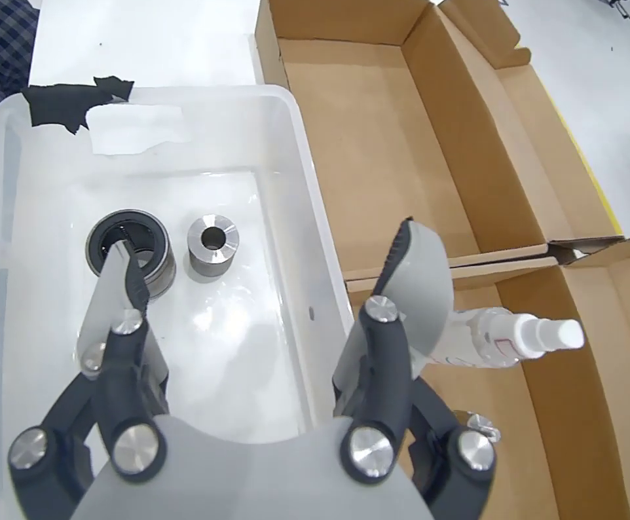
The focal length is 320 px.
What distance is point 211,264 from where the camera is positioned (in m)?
0.22

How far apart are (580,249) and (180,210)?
36.0 centimetres

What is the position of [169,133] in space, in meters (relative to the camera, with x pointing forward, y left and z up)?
(0.222, 0.114, 0.098)

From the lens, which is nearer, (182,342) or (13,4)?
(182,342)

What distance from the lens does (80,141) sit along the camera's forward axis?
0.20 metres

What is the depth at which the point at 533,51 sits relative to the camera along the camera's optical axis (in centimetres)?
187.0

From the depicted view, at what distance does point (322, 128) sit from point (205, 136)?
0.15 metres

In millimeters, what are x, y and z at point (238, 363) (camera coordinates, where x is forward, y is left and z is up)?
(254, 64, -85)

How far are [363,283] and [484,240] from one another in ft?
0.63

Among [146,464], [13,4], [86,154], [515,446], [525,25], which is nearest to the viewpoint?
[146,464]

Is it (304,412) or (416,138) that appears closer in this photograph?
(304,412)

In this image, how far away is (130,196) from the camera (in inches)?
10.03

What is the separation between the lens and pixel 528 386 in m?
0.34

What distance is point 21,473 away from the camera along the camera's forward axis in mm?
60

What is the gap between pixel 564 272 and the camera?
0.30 metres

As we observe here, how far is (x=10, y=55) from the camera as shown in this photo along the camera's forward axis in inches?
14.65

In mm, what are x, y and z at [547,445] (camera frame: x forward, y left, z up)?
(322, -220, -176)

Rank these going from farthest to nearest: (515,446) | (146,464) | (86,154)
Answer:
(515,446) → (86,154) → (146,464)

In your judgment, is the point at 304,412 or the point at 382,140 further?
the point at 382,140

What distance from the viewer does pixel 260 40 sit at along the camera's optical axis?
1.065ft

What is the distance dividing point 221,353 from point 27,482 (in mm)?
195

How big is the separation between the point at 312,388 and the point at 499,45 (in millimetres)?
542

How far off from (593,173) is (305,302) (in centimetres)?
206.3
